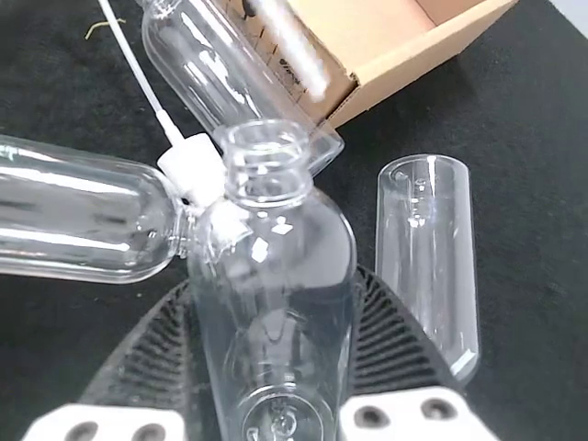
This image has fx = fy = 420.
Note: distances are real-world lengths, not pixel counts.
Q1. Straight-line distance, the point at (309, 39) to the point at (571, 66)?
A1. Approximately 26.0 centimetres

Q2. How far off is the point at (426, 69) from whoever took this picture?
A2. Approximately 23.2 centimetres

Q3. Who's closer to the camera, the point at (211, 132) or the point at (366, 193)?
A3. The point at (211, 132)

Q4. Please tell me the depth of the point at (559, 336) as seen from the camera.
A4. Approximately 22.3 centimetres

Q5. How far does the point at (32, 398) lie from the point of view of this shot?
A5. Approximately 12.9 centimetres

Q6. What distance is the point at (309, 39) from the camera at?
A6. Approximately 15.6 centimetres

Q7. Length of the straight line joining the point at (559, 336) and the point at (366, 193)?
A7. Approximately 13.2 centimetres

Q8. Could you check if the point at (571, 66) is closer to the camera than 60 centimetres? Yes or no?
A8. Yes

